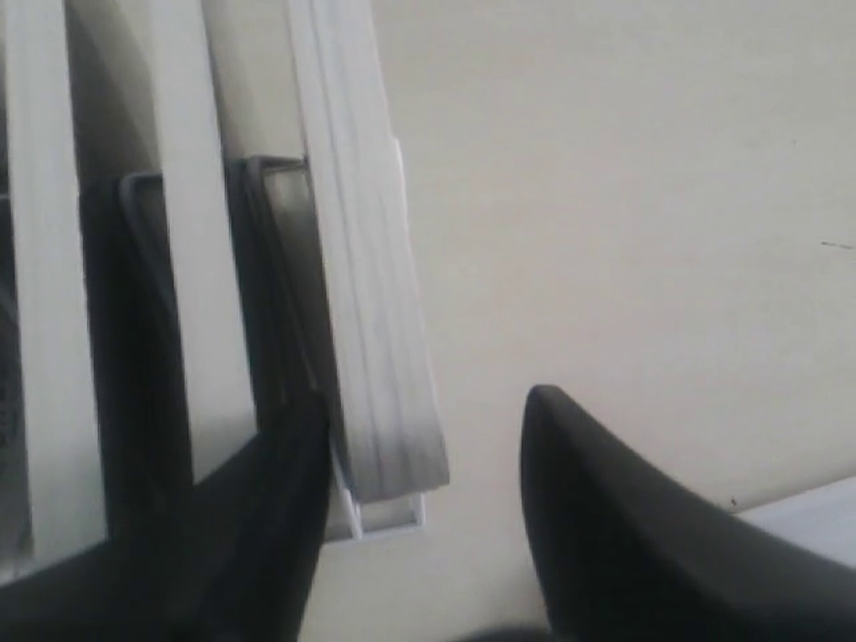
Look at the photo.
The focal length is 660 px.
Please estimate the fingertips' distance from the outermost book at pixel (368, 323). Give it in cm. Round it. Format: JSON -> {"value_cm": 3}
